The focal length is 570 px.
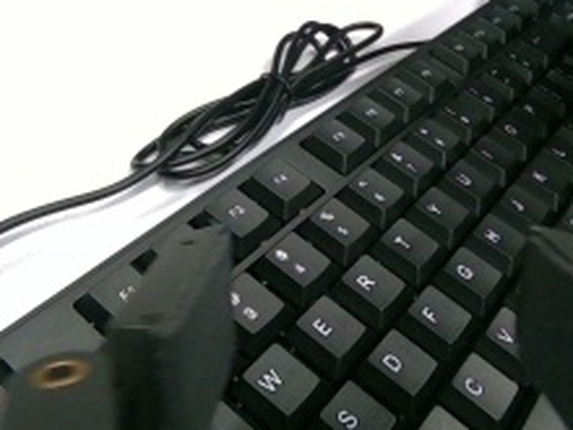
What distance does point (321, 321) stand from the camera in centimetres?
14.1

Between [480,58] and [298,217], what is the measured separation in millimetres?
125

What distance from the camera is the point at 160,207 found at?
187 mm

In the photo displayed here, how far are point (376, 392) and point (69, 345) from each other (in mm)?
73

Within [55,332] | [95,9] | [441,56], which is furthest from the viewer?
[95,9]

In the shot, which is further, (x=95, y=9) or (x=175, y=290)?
(x=95, y=9)

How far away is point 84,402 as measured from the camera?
6.1cm

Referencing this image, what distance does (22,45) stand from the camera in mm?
234

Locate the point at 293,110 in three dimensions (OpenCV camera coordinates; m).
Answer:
(0.003, -0.042, 0.229)

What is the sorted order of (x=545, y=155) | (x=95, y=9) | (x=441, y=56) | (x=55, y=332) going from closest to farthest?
(x=55, y=332)
(x=545, y=155)
(x=441, y=56)
(x=95, y=9)

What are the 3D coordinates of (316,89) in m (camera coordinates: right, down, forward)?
(0.013, -0.051, 0.233)

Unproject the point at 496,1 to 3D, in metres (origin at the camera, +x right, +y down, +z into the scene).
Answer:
(0.105, -0.107, 0.278)

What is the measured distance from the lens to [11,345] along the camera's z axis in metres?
0.13

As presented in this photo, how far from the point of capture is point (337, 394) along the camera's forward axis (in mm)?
129

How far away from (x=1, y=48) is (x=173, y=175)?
0.10m

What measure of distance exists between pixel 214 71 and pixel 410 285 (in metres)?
0.13

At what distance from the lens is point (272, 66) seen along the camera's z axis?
8.87 inches

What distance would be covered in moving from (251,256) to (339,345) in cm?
3.5

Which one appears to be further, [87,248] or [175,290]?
[87,248]

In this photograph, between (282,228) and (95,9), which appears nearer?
(282,228)

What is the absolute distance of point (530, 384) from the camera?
14.1cm

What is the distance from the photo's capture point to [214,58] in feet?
0.81
